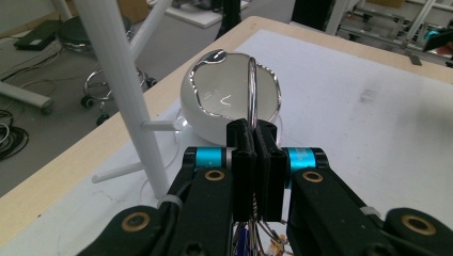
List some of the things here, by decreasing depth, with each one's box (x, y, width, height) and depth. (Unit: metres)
1. white metal stand: [403, 0, 33, 47]; 1.749 m
2. white metal stand: [0, 82, 53, 30]; 1.216 m
3. black swivel stool: [57, 16, 100, 109]; 0.939 m
4. white glossy bowl: [181, 50, 100, 96]; 0.344 m
5. white metal stand: [75, 0, 96, 198]; 0.122 m
6. black cable: [150, 181, 41, 75]; 0.076 m

